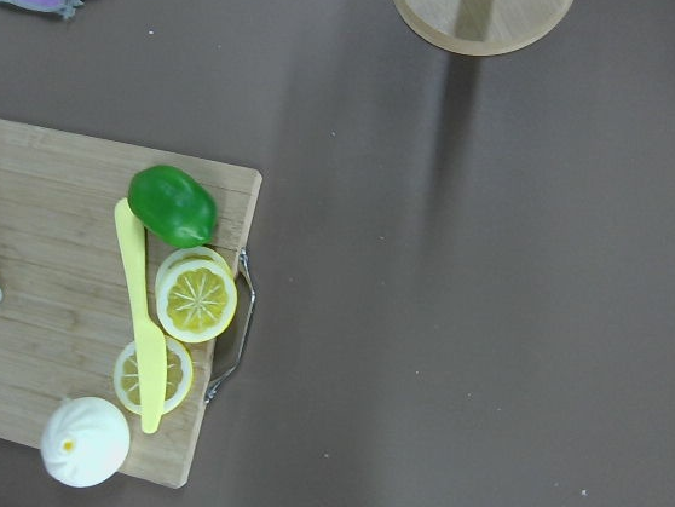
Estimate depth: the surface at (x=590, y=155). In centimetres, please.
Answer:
42.3 centimetres
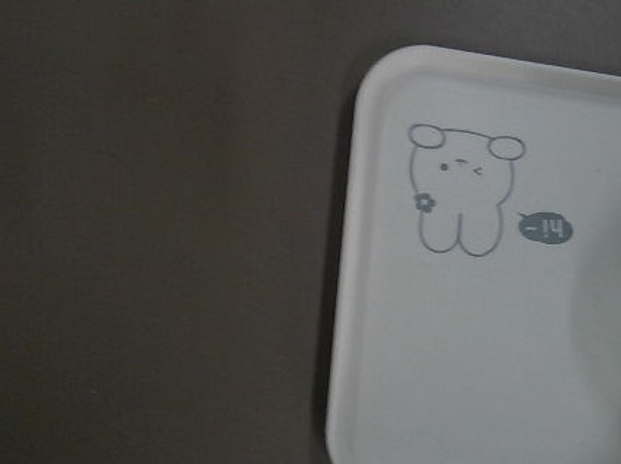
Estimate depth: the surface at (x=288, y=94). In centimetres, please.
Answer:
32.9 centimetres
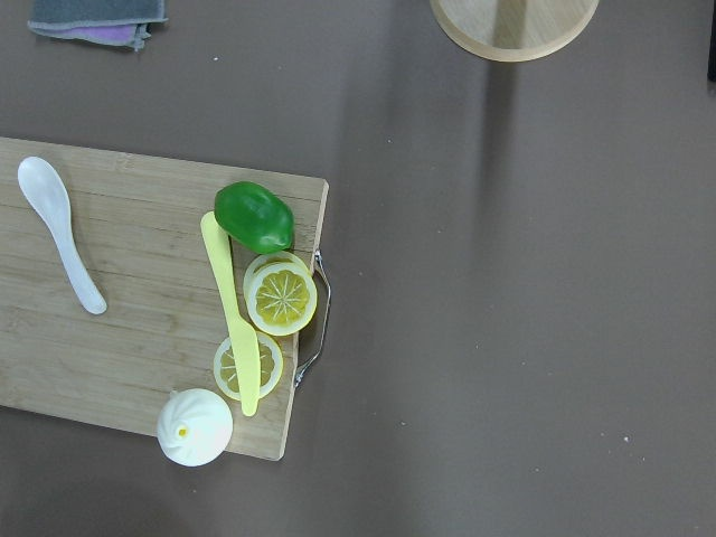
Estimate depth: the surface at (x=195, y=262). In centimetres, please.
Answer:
44.5 centimetres
